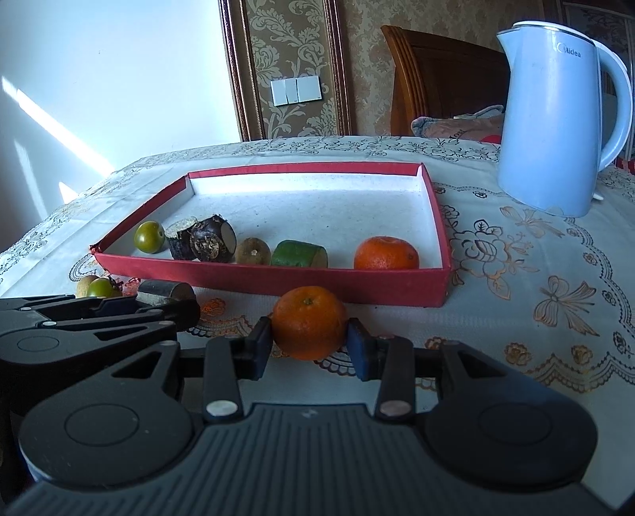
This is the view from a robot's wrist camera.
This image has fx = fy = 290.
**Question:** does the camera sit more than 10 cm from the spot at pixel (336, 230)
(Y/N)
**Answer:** Y

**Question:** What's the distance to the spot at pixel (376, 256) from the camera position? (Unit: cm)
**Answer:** 18.7

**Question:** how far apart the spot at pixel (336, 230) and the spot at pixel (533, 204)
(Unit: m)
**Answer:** 0.248

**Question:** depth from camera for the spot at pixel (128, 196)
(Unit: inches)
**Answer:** 18.5

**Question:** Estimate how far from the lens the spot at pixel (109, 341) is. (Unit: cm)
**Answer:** 8.6

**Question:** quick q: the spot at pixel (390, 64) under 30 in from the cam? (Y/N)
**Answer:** N

